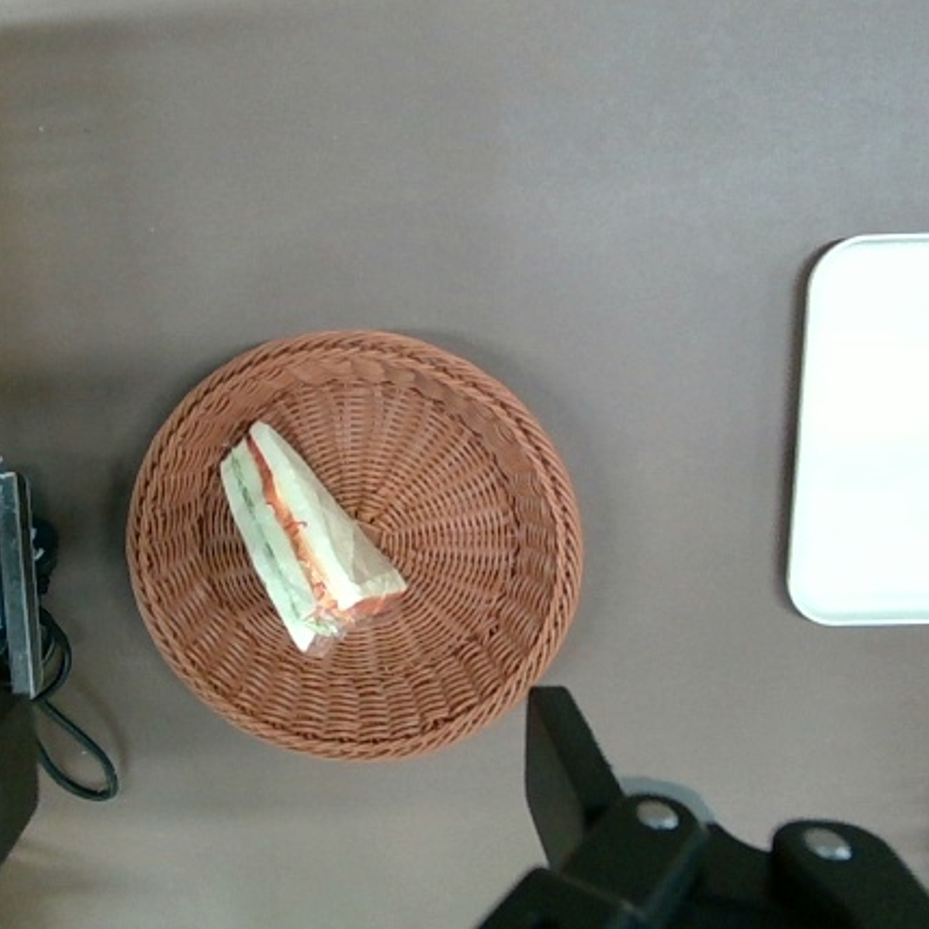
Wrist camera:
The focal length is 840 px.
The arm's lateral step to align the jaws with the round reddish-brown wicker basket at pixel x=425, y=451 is 4 cm to the right.
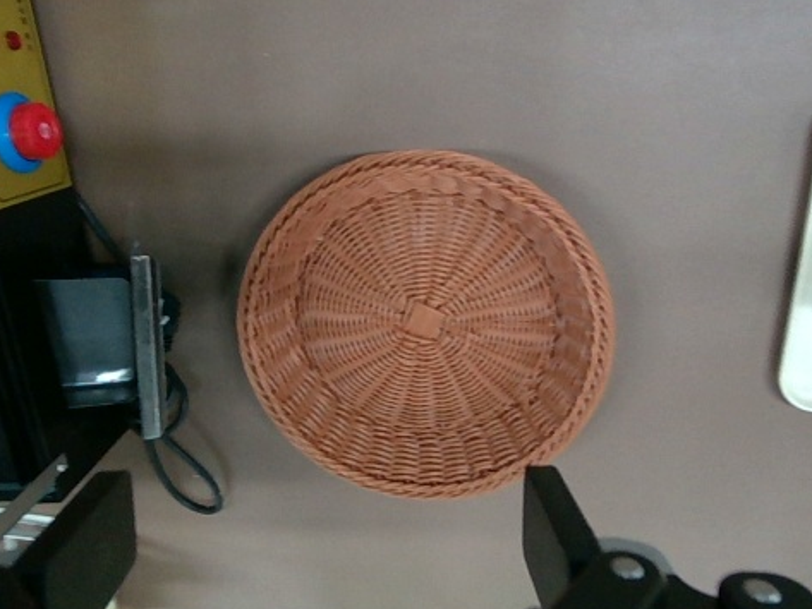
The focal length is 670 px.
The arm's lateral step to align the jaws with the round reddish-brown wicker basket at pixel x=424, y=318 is 2 cm to the right.
